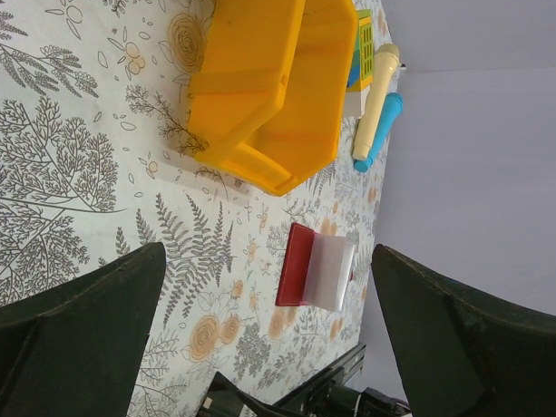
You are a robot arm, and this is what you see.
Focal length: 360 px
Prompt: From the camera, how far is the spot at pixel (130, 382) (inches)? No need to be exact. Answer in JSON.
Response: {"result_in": 4}

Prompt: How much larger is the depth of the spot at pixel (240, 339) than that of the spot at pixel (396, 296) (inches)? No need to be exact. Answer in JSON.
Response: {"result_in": 10}

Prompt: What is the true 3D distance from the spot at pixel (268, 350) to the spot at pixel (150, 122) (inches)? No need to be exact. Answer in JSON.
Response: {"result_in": 12}

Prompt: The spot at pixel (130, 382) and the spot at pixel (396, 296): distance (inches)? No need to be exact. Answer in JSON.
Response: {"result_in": 4}

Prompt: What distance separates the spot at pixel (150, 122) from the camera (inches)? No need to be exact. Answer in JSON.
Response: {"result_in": 9}

